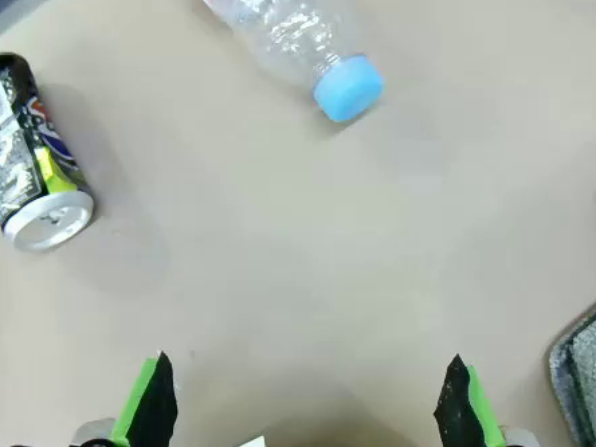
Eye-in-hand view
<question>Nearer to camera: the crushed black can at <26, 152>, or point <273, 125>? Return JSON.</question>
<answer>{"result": "crushed black can at <26, 152>"}</answer>
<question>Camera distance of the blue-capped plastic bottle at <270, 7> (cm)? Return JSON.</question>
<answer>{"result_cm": 24}</answer>
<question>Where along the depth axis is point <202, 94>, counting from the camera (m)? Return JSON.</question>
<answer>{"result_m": 0.27}</answer>
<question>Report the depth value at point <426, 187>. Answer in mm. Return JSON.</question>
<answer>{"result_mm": 246}</answer>
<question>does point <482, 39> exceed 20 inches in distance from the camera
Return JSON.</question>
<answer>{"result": false}</answer>
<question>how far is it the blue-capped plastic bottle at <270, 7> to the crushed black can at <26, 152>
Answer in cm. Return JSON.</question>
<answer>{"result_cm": 15}</answer>
